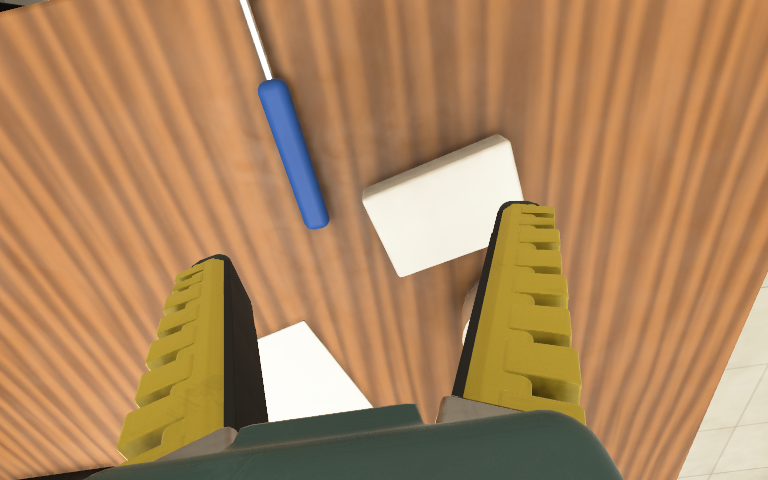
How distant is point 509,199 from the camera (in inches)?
11.33

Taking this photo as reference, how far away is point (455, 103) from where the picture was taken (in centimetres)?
27.8

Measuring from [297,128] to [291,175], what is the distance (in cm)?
3.9

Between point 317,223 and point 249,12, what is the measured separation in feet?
0.54

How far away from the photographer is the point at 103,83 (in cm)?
26.4

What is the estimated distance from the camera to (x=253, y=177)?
304mm

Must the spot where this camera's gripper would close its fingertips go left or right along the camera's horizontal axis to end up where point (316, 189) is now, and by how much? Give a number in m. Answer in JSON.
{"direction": "left", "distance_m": 0.052}

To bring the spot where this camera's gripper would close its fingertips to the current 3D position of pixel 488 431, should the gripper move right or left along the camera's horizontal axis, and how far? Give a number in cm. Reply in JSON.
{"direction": "right", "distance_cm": 2.1}

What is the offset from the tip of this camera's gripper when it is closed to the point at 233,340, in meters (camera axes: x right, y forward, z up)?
(-0.034, -0.049, -0.020)

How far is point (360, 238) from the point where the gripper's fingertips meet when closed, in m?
0.20

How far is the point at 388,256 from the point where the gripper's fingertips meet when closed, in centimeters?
20.8

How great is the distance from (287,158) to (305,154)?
0.01 metres

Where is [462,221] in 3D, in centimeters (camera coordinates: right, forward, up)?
(6.9, 29.7, 1.6)

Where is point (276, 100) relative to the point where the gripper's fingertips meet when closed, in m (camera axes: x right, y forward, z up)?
(-0.075, 0.117, 0.114)

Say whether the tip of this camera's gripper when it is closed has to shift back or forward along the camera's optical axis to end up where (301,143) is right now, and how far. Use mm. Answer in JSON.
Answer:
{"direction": "forward", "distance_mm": 136}

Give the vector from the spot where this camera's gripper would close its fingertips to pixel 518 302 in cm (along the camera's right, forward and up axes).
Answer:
(3.9, -6.1, -0.7)

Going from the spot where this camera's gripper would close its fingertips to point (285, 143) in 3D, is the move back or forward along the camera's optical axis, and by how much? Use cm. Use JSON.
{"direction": "forward", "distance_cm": 13.2}

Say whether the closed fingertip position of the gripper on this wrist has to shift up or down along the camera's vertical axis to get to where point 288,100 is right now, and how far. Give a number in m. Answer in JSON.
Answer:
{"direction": "up", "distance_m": 0.116}

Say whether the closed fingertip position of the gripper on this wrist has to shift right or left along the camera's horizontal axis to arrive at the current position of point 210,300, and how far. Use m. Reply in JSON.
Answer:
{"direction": "left", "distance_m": 0.048}

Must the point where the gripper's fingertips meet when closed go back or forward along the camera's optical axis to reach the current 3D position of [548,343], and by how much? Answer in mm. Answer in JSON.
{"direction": "back", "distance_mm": 69}
